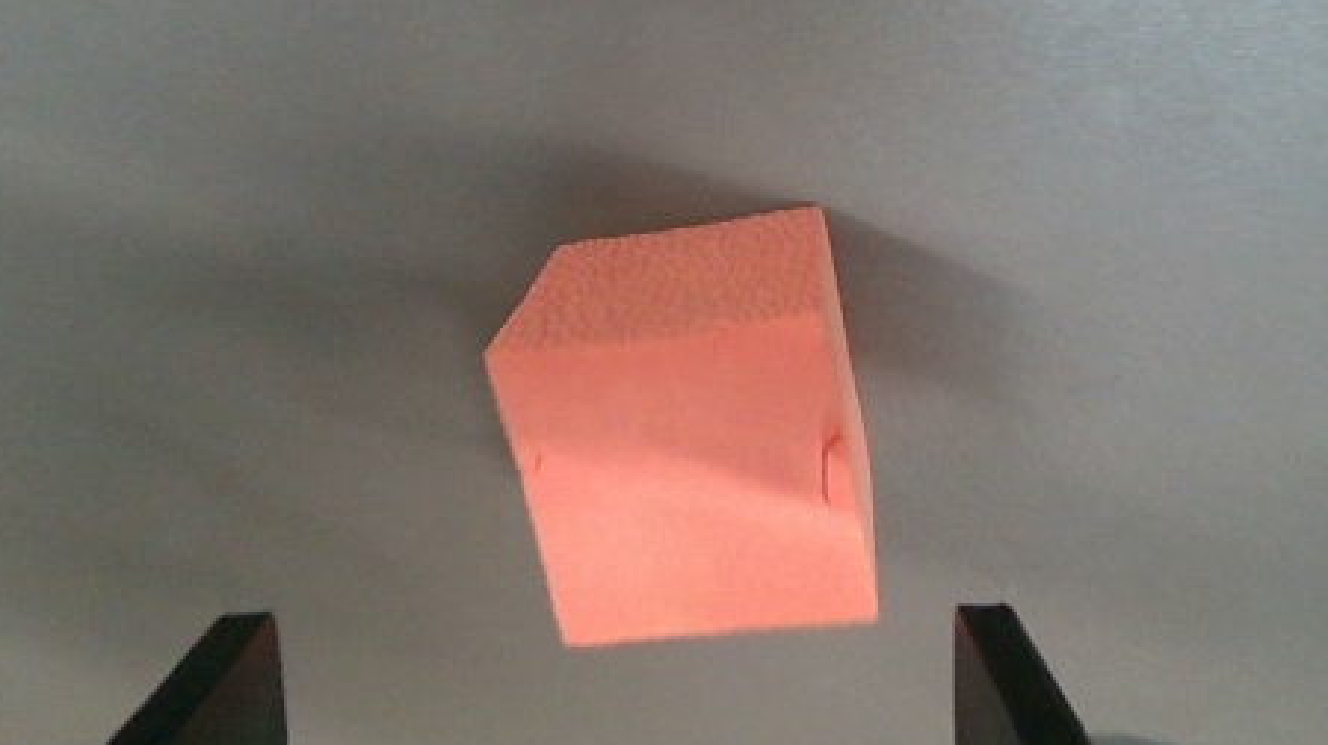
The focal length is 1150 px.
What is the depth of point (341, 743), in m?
0.309
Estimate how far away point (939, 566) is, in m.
0.269
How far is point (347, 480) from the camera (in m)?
0.285
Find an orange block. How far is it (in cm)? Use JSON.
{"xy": [672, 373], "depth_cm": 19.1}
